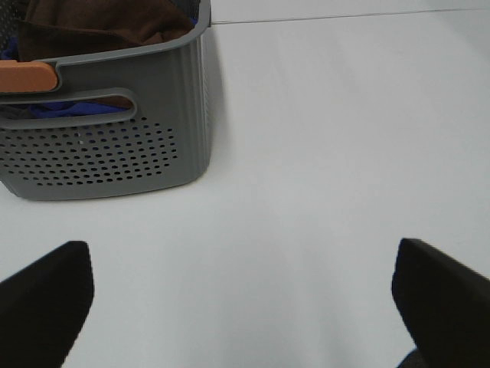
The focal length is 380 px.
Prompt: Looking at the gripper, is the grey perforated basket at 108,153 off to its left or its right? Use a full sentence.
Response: With the gripper as reference, the grey perforated basket at 108,153 sits to the left.

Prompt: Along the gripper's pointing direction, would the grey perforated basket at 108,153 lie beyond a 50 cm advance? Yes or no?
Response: No.

